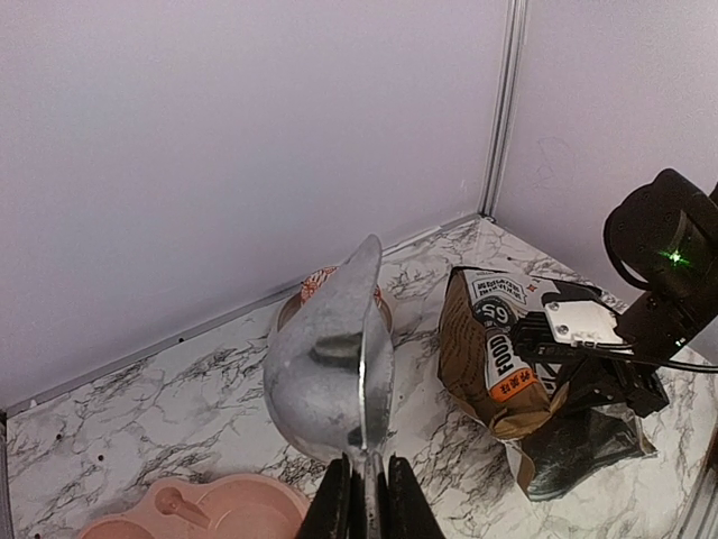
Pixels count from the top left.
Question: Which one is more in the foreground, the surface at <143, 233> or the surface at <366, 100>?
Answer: It's the surface at <143, 233>.

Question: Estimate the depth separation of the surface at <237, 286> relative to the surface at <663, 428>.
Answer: Depth difference is 20.9 centimetres.

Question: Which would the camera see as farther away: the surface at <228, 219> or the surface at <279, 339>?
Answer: the surface at <228, 219>

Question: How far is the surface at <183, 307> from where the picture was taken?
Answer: I'd estimate 58.6 centimetres.

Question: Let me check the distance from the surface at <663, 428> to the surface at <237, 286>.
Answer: Straight line: 75.0 centimetres.

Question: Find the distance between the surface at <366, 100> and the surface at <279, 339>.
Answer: I'd say 58.7 centimetres.

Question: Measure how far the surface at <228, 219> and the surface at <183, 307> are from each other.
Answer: Around 16.9 centimetres, point to point.

